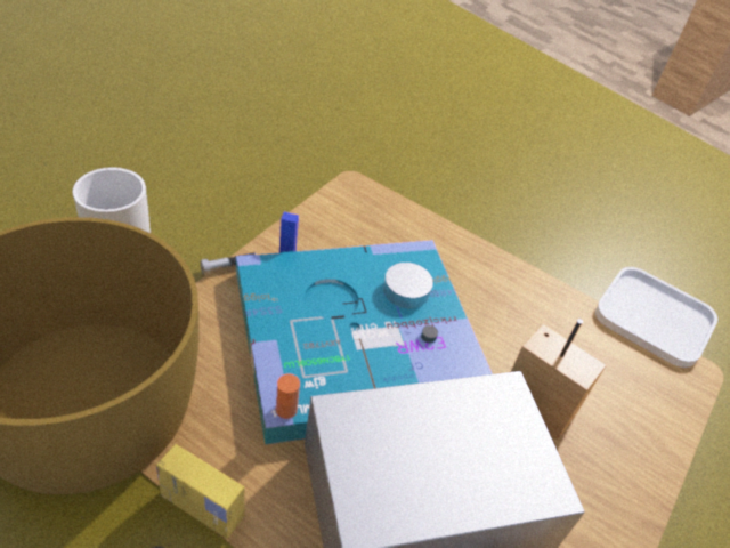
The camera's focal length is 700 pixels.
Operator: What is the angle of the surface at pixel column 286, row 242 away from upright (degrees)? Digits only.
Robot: 0
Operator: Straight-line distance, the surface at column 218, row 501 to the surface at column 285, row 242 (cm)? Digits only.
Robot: 28
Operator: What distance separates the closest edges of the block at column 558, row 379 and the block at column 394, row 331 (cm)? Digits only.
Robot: 1
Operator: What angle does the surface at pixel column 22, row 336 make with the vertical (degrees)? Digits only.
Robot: 13
